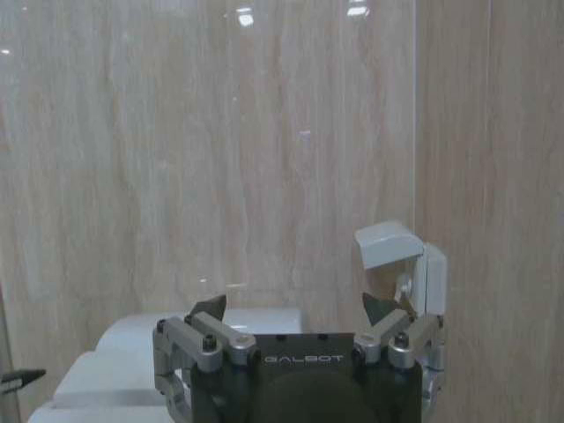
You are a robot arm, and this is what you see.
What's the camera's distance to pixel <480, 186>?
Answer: 42.0cm
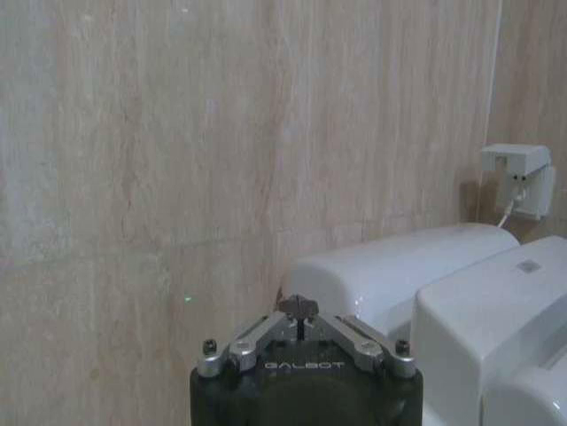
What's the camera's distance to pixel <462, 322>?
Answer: 23.5cm
